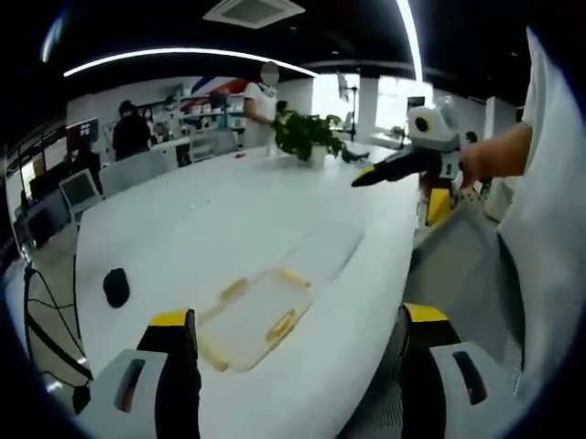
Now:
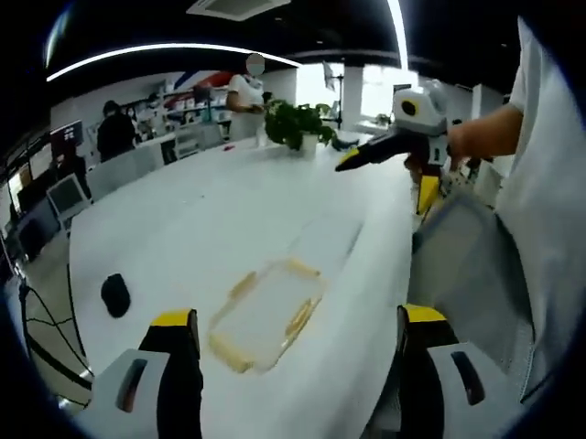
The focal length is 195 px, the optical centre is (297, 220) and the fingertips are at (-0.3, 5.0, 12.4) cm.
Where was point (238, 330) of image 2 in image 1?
[224, 332]
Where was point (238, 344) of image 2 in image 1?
[222, 345]
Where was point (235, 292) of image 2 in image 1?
[225, 296]
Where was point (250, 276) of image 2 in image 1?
[240, 282]
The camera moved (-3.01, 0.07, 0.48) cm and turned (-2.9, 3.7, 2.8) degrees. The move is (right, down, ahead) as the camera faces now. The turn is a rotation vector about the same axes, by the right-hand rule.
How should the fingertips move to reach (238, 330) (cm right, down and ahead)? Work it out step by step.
Same point in image 1: (224, 332)
Lens distortion: too large to triangulate
Depth by eye ~ 22.8 cm
Right of the camera ~ -8.2 cm
Down from the camera ~ 15.2 cm
Offset = (right, down, depth) - fingertips = (-8.2, 15.2, 22.8) - (-0.3, 5.0, 12.4) = (-7.9, 10.2, 10.4) cm
Would closing now pinch that exact spot? no
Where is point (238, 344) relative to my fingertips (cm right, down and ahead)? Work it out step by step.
Same point in image 1: (222, 345)
Lens distortion: too large to triangulate
Depth by eye ~ 21.1 cm
Right of the camera ~ -7.9 cm
Down from the camera ~ 16.4 cm
Offset = (right, down, depth) - fingertips = (-7.9, 16.4, 21.1) - (-0.3, 5.0, 12.4) = (-7.6, 11.4, 8.7) cm
Would closing now pinch that exact spot? no
